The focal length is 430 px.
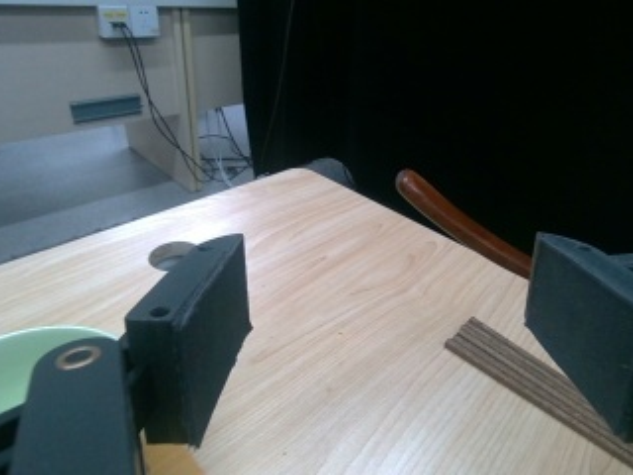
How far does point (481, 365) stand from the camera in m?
0.33

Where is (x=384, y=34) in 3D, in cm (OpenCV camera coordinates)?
(21.7, -64.1, 133.6)

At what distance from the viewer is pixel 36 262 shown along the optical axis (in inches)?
16.19

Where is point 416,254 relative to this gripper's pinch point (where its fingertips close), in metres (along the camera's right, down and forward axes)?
(0.092, 0.012, 0.353)

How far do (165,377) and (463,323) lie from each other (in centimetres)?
34.9

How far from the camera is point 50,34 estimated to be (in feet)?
3.96

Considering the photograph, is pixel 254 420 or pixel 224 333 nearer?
pixel 224 333

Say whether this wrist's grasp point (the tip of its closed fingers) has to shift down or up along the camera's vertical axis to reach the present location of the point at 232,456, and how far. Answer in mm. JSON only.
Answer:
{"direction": "down", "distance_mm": 129}

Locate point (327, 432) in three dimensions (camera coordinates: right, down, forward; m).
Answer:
(0.008, 0.129, 0.284)

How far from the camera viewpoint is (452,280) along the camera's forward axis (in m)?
0.43

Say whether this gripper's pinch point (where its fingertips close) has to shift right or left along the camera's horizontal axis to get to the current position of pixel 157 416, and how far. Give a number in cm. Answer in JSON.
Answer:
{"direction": "left", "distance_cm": 4.5}

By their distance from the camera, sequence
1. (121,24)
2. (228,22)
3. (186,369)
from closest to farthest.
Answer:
(186,369) < (121,24) < (228,22)

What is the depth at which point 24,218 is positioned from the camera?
151.1 centimetres

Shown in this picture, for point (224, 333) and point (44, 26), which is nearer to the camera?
point (224, 333)

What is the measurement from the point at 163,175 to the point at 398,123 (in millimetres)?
1025

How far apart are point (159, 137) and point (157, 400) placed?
73.09 inches

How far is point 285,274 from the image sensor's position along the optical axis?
0.42 metres

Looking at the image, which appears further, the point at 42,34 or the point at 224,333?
the point at 42,34

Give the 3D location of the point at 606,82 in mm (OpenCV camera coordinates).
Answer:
(653, -350, 915)

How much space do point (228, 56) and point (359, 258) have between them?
137.9 cm

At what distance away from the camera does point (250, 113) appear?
1446 mm

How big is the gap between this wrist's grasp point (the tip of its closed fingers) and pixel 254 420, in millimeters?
220

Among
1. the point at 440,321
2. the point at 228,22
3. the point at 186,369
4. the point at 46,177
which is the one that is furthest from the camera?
the point at 46,177

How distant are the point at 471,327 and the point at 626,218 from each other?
86.9cm

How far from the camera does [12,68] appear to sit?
1190mm

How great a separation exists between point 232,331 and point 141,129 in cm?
198.6

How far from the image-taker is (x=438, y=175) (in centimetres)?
135.9
